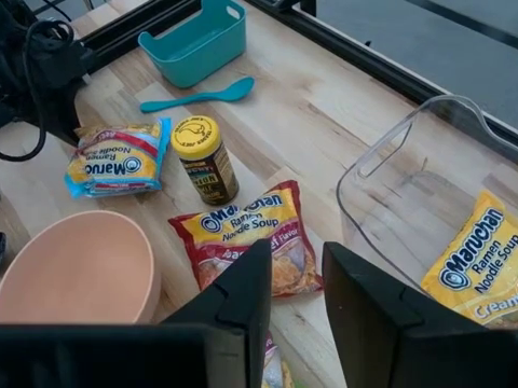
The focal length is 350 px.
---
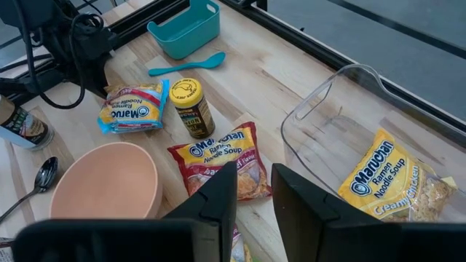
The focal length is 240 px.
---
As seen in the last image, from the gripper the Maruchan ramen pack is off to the left.
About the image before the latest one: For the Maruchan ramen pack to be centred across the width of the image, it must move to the right.
